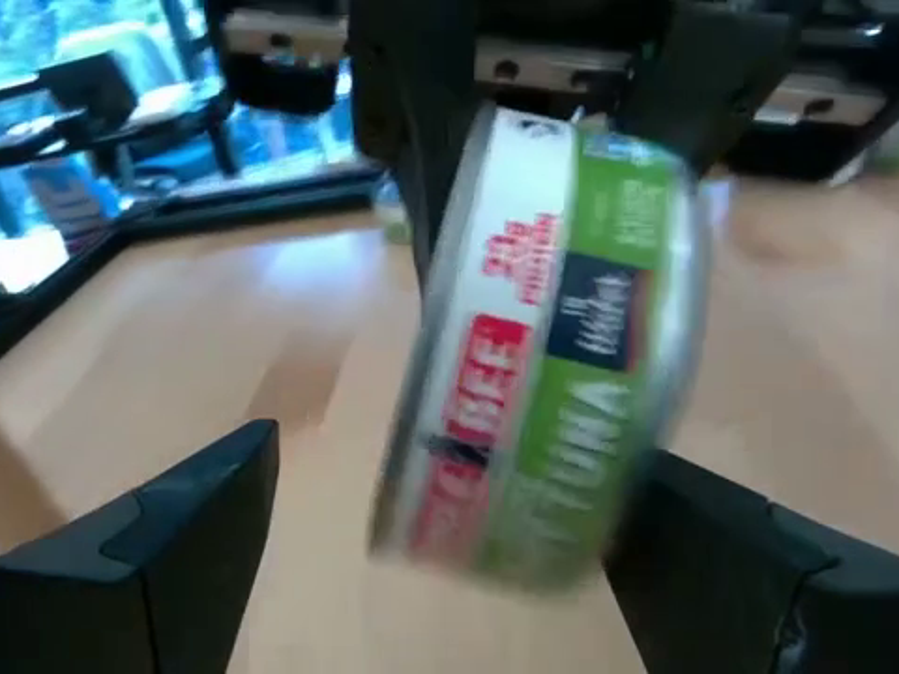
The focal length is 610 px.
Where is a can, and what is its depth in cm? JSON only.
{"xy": [545, 386], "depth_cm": 7.5}
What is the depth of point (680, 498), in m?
0.074
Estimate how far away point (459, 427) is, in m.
0.078
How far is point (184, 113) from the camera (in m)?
2.098
